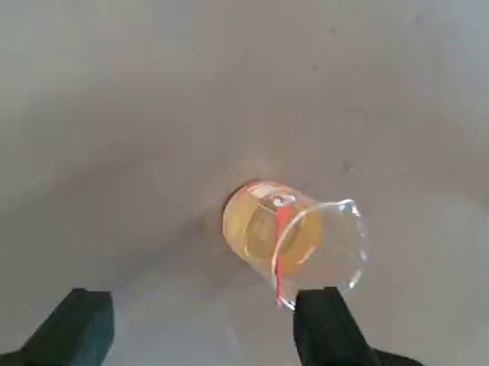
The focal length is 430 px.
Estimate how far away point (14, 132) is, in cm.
28.5
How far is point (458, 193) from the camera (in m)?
0.468
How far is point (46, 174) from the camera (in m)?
0.298
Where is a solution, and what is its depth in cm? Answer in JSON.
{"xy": [258, 228], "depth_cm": 30.4}
